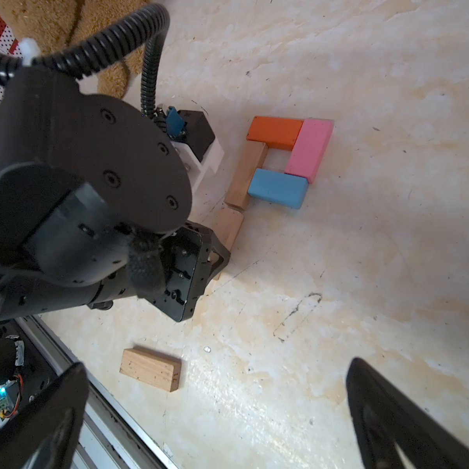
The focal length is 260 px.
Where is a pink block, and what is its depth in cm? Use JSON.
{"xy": [314, 135], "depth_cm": 27.3}
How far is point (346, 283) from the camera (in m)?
0.237
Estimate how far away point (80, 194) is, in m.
0.082
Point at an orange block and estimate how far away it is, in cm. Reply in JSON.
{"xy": [275, 131], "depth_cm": 29.7}
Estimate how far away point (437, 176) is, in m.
0.226
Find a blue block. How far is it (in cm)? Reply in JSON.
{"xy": [278, 188], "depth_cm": 27.8}
